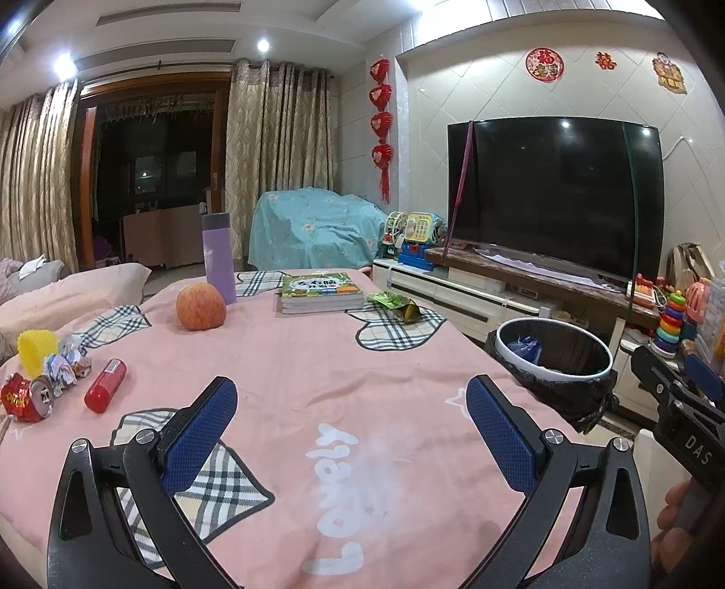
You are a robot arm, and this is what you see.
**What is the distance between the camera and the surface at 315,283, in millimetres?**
About 609 millimetres.

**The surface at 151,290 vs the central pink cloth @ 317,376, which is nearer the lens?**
The central pink cloth @ 317,376.

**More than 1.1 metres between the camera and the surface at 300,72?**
Yes.

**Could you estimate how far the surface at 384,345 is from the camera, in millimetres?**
About 404 millimetres.

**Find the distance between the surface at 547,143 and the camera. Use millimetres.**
About 909 millimetres.

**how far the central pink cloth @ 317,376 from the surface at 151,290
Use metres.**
About 3.074 metres.

